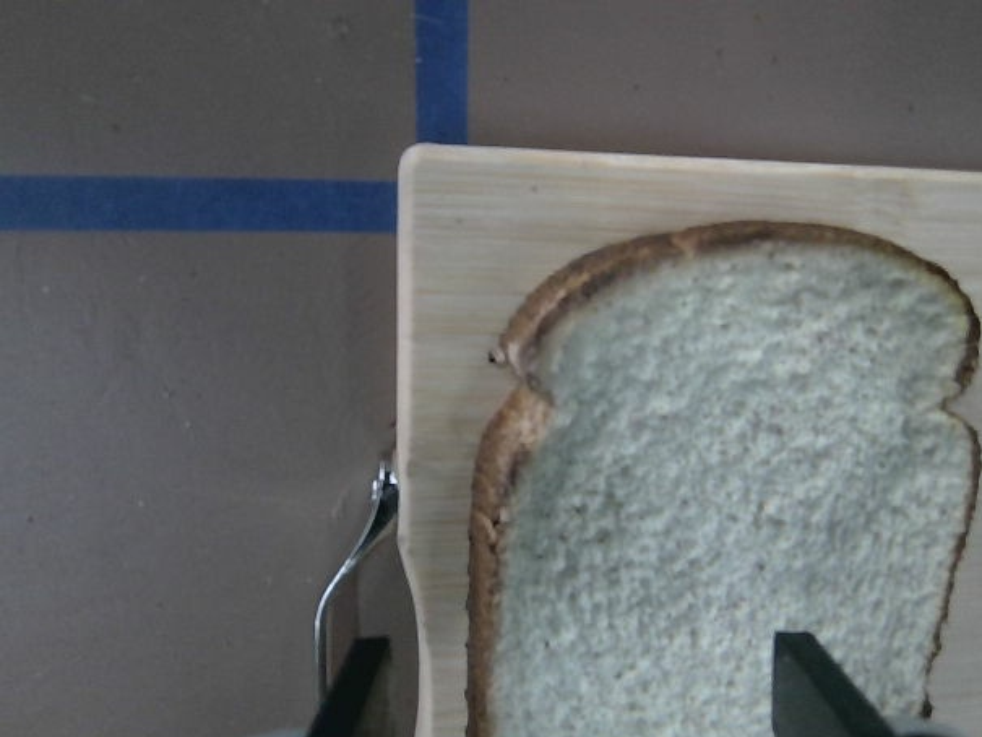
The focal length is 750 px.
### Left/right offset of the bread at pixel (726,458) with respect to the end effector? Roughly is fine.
3 centimetres to the right.

